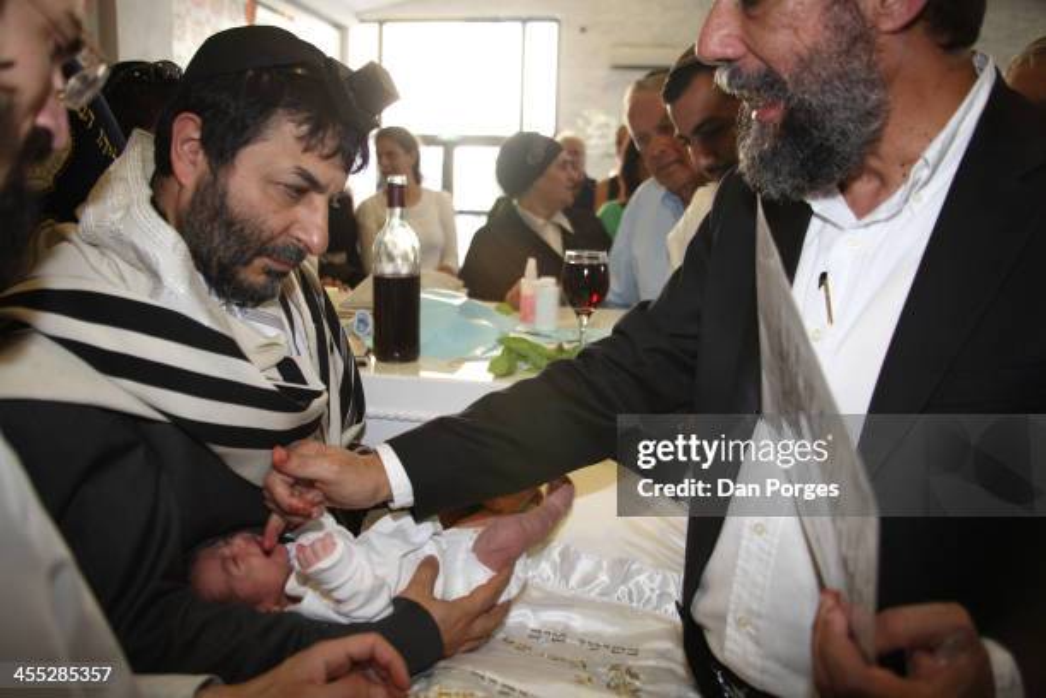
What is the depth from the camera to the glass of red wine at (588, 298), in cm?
237.1
